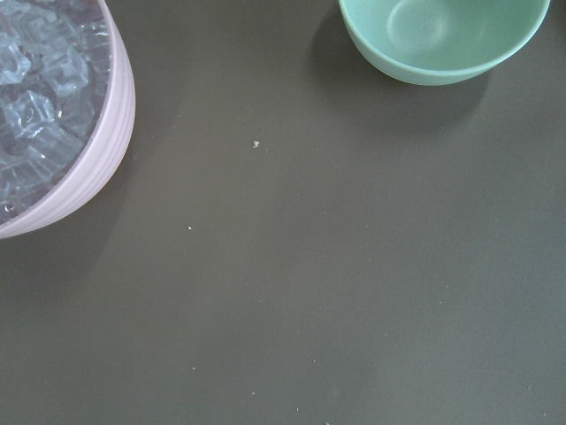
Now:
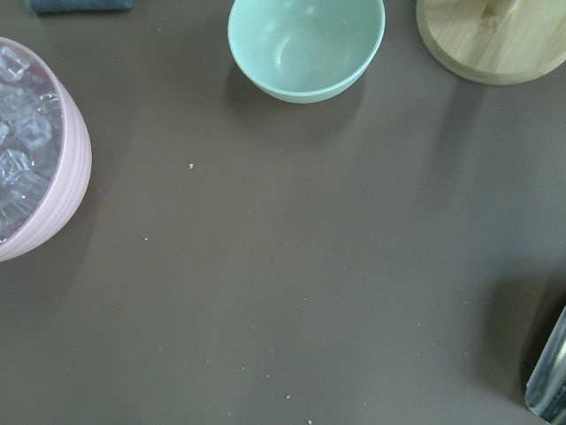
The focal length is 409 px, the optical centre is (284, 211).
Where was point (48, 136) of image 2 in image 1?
[84, 81]
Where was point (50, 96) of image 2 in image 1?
[94, 29]
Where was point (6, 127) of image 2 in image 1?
[28, 62]
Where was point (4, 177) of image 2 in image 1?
[21, 127]
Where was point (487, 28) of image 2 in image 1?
out of view
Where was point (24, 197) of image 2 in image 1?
[43, 156]
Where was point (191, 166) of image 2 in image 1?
[256, 144]
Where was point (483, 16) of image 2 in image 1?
out of view
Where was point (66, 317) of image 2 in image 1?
[78, 312]
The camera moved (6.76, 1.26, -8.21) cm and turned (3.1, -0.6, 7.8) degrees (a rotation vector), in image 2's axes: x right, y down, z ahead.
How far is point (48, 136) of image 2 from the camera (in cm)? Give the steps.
Same point in image 1: (84, 81)
Lens distortion: small
Corrected for the turn = (84, 81) rotated by (-3.1, 0.6, -7.8) degrees = (78, 133)
Disparity in x = 78 − 48 = 30 px
Pixels from centre = 78 − 284 = -206 px
Depth = (focal length × move right − pixels from centre × move ahead) ÷ disparity = (409 × 6.76 − (-206) × (-8.21)) ÷ 30 = (2764.84 − 1691.26) ÷ 30 = 1073.58 ÷ 30 = 35.8 cm
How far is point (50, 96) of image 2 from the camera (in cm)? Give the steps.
Same point in image 1: (94, 29)
Lens distortion: small
Corrected for the turn = (94, 29) rotated by (-3.1, 0.6, -7.8) degrees = (82, 82)
Disparity in x = 82 − 50 = 32 px
Pixels from centre = 82 − 284 = -202 px
Depth = (focal length × move right − pixels from centre × move ahead) ÷ disparity = (409 × 6.76 − (-202) × (-8.21)) ÷ 32 = (2764.84 − 1658.42) ÷ 32 = 1106.42 ÷ 32 = 34.6 cm
